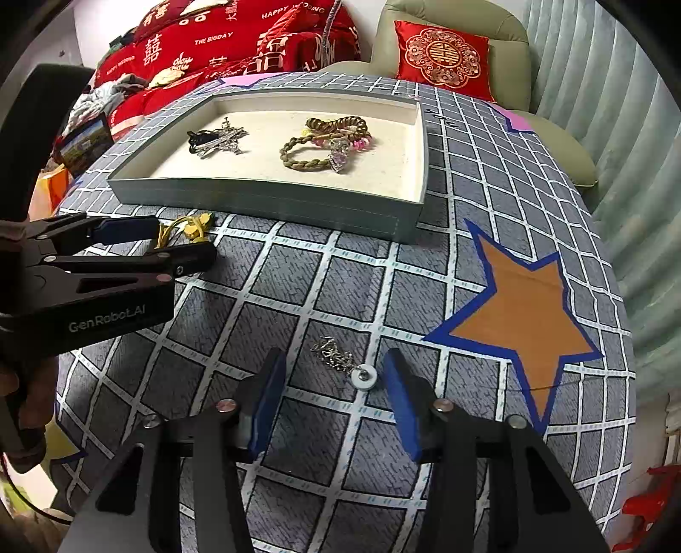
depth from camera for the spot at <549, 345>
(in cm) Tell me briefly.
=> About 12.8 cm from the camera.
which one is more distant the spot at <191, 411> or the spot at <307, 281>
Tell me briefly.
=> The spot at <307, 281>, it's more distant.
How much further away from here is the spot at <265, 228> than the spot at <314, 482> (cm)? Tell me briefly.
=> The spot at <265, 228> is 7.3 cm farther back.
The spot at <414, 365> — depth (cm)? Tell me briefly.
=> About 12.6 cm.
Can you estimate how far the spot at <380, 72> is from the spot at <191, 411> (cm)? Tell me briefly.
=> My estimate is 105.9 cm.
Tell me how far into the scene the spot at <380, 72> sits, measured from the camera. (in cm) Tell me briefly.
=> About 69.1 cm from the camera.
Estimate how far the spot at <414, 365> lies from the spot at <265, 228> in the physical scene. (in cm) Tell me briefly.
=> Roughly 12.6 cm.
